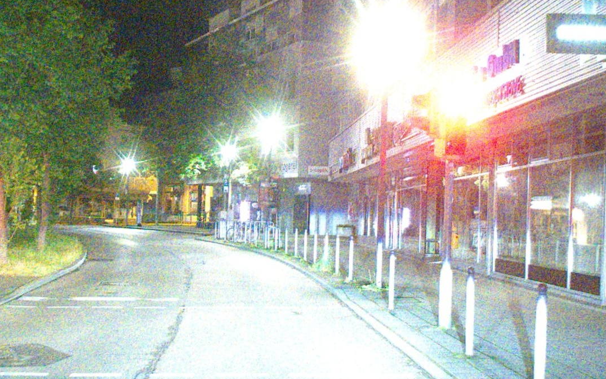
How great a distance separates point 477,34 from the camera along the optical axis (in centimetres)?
1867

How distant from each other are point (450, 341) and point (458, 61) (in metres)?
10.6

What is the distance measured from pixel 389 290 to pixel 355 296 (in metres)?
1.02

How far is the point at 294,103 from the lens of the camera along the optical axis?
5453 centimetres

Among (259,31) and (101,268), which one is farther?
(259,31)

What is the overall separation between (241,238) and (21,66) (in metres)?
22.1

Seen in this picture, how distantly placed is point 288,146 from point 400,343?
4527 cm

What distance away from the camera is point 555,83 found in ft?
46.1

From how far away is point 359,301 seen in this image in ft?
51.0

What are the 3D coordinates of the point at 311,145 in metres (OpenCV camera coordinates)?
(0.51, -2.47, 54.01)

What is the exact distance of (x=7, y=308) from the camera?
1411cm

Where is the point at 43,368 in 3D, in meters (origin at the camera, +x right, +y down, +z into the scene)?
(-2.52, 1.65, 8.72)

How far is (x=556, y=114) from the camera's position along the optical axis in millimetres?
17308

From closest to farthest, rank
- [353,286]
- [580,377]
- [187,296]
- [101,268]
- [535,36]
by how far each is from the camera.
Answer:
[580,377] → [535,36] → [187,296] → [353,286] → [101,268]

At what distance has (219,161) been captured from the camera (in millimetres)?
53118

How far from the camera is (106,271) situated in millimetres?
23018

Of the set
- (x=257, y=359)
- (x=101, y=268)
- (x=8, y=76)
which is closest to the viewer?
(x=257, y=359)

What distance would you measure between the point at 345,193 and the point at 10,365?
1835 inches

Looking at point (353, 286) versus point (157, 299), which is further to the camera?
point (353, 286)

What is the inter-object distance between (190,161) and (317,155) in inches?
297

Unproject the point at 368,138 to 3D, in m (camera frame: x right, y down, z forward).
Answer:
(2.28, -1.69, 32.01)

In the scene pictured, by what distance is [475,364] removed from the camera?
9.13 m

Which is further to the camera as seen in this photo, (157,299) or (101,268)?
(101,268)
